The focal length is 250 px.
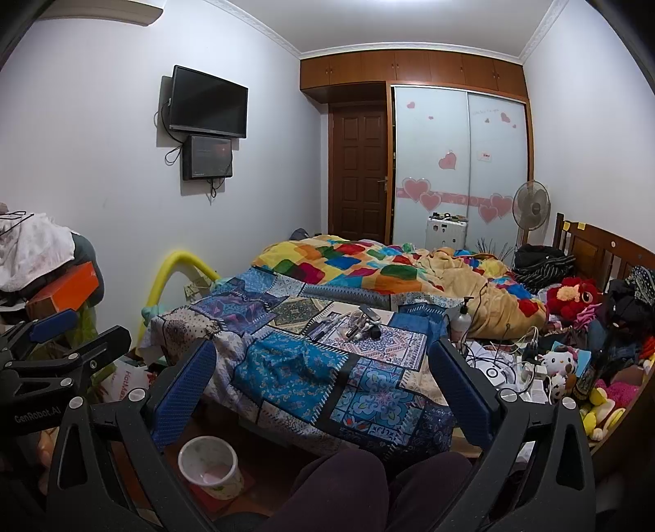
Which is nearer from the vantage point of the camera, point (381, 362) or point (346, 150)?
point (381, 362)

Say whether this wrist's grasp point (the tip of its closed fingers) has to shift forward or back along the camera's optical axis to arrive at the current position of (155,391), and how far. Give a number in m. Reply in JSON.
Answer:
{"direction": "back", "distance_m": 0.052}

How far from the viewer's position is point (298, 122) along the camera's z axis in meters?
2.482

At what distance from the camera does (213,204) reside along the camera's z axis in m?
1.631

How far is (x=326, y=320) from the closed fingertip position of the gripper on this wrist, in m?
0.660

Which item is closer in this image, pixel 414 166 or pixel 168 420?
pixel 168 420

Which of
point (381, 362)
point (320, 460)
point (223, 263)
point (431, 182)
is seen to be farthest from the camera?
point (431, 182)

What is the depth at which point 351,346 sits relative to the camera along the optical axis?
2.154 ft

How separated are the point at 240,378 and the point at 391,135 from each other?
2.468m

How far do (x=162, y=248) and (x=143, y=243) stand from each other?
0.463 ft

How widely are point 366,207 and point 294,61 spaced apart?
2064mm

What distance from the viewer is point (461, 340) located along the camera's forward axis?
0.738 meters

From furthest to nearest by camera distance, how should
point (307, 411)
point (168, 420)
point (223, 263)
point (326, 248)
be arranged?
point (223, 263) > point (326, 248) > point (307, 411) > point (168, 420)

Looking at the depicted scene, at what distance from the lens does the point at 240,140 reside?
173.9 centimetres

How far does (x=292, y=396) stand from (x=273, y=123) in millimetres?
2311

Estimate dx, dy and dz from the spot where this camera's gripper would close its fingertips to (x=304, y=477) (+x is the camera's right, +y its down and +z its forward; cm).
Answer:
(-2.7, 32.0, 19.9)

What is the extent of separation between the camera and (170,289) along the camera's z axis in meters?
1.368

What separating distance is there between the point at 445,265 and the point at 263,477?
4.443 ft

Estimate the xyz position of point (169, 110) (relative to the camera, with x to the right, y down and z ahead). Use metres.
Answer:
(-0.840, -0.901, 1.020)

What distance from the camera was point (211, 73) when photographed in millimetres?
1260

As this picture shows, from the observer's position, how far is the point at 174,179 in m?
1.277

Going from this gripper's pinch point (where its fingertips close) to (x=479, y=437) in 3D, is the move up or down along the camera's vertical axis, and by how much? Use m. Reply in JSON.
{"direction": "down", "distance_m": 0.029}

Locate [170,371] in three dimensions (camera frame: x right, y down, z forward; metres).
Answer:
(-0.066, 0.044, 0.091)

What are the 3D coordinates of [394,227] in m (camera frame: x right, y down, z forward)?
(0.775, -0.447, 2.496)

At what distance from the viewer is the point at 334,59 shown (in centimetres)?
208.5

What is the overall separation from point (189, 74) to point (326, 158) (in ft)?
7.632
